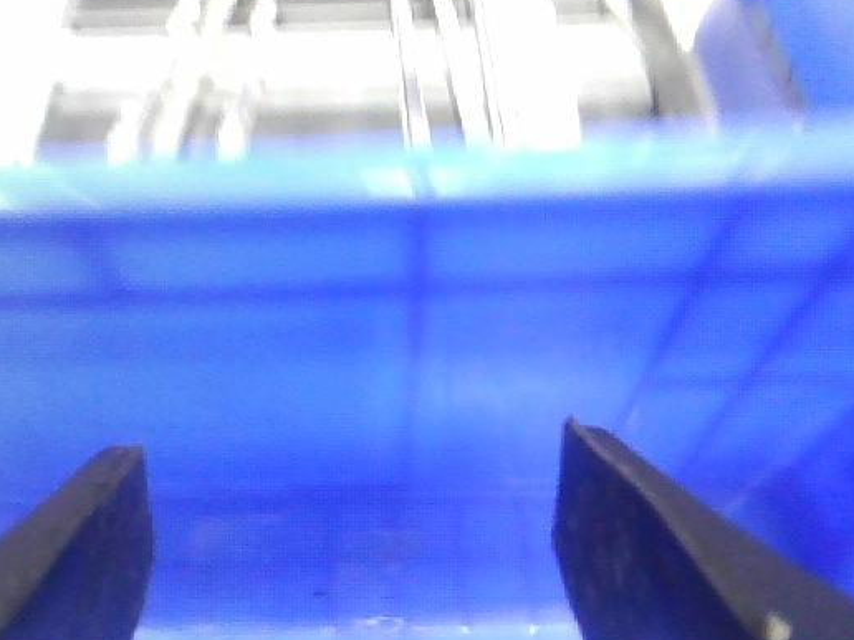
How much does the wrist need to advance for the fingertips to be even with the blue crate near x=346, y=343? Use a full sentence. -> Projected onto the approach axis, the distance from the fingertips to the blue crate near x=346, y=343 comes to 9.3cm.
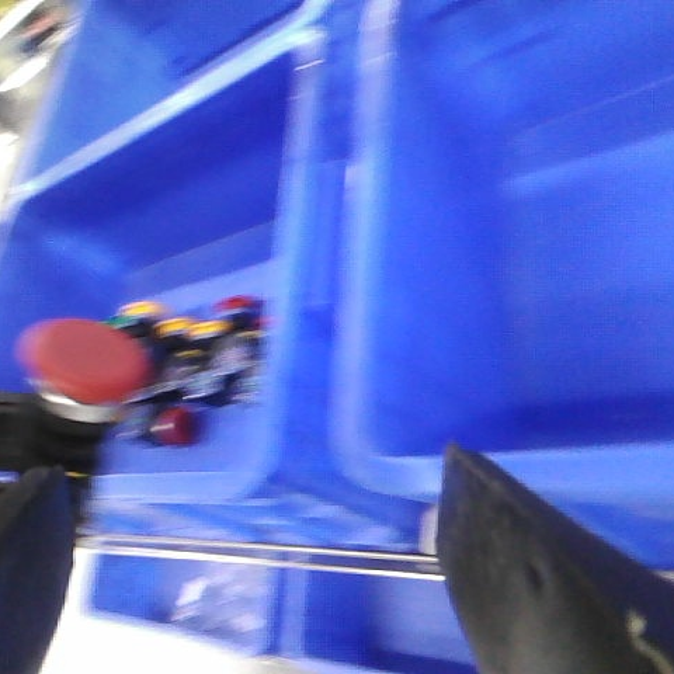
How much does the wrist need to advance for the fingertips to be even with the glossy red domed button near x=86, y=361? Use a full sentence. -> Projected onto the approach axis, the distance from the fingertips to the glossy red domed button near x=86, y=361 comes to 9.5cm.
